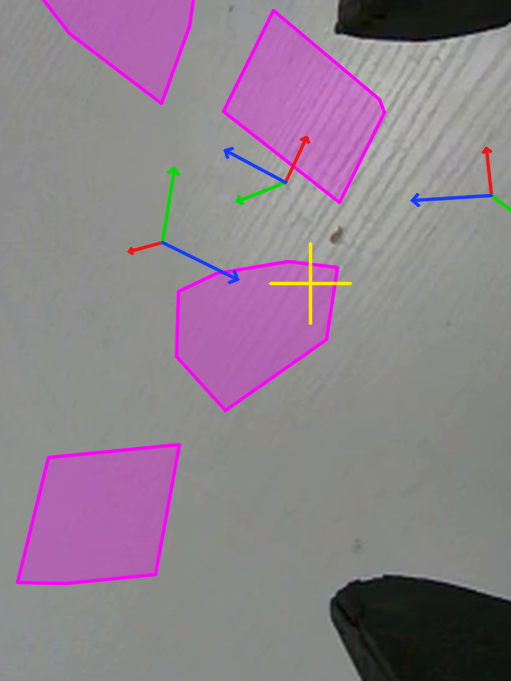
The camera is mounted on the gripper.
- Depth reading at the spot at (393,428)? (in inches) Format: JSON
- {"value_in": 14.8}
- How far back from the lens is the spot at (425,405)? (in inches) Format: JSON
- {"value_in": 14.7}
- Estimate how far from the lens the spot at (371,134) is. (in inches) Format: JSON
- {"value_in": 14.6}
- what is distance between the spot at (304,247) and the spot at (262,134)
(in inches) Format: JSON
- {"value_in": 1.9}
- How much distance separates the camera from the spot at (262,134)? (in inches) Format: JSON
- {"value_in": 15.1}
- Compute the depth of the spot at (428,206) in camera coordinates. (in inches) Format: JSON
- {"value_in": 14.5}
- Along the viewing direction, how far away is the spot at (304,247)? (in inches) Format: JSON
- {"value_in": 15.0}
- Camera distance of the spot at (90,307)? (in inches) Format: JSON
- {"value_in": 16.1}
